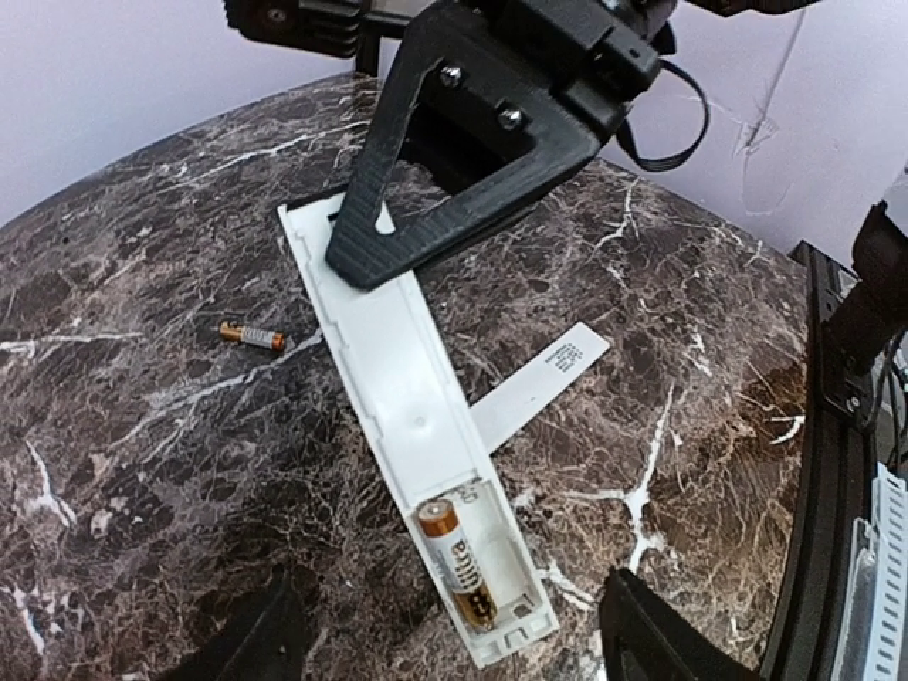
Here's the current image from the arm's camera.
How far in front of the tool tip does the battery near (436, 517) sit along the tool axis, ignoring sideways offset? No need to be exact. 3 cm in the pointing direction.
